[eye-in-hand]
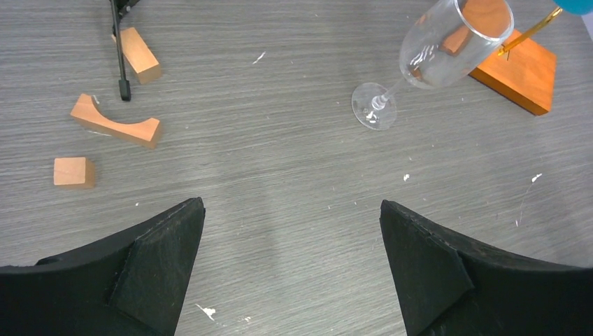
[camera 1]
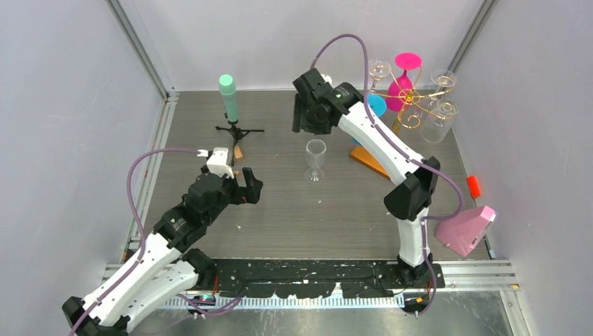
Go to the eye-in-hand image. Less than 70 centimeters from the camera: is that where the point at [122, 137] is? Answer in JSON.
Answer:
{"result": true}
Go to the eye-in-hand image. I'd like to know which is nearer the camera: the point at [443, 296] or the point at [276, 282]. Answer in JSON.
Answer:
{"result": "point at [443, 296]"}
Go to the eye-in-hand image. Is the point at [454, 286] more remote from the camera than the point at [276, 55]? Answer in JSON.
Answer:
{"result": false}
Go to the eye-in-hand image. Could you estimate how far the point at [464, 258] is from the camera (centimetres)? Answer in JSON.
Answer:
{"result_cm": 7.8}
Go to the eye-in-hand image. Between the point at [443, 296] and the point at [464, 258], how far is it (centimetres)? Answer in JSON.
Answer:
{"result_cm": 1.7}
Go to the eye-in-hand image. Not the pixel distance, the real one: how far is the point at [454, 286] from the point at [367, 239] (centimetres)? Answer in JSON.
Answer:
{"result_cm": 28.4}
